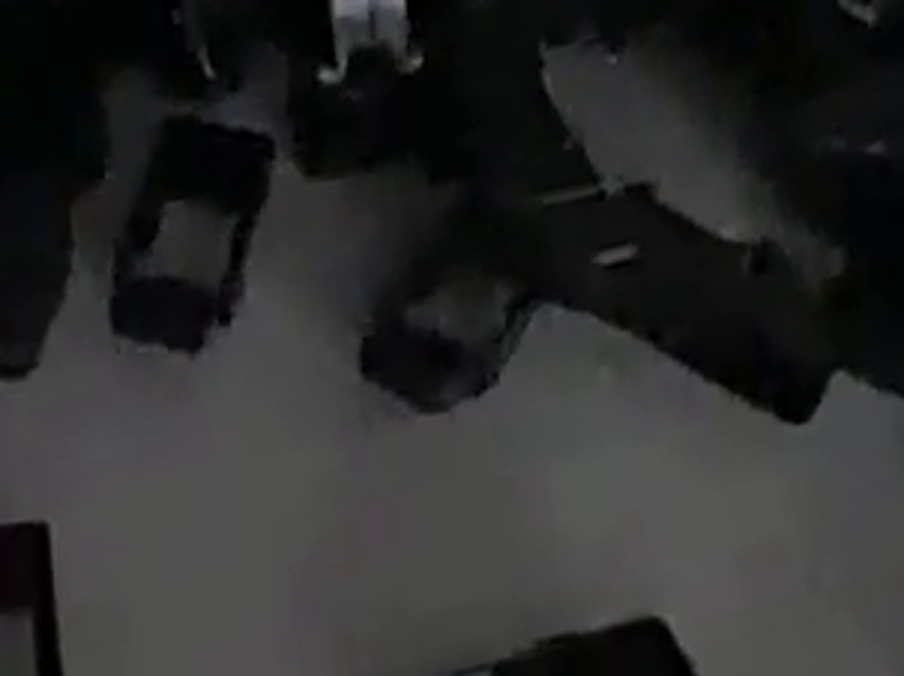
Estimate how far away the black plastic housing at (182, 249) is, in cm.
39.3
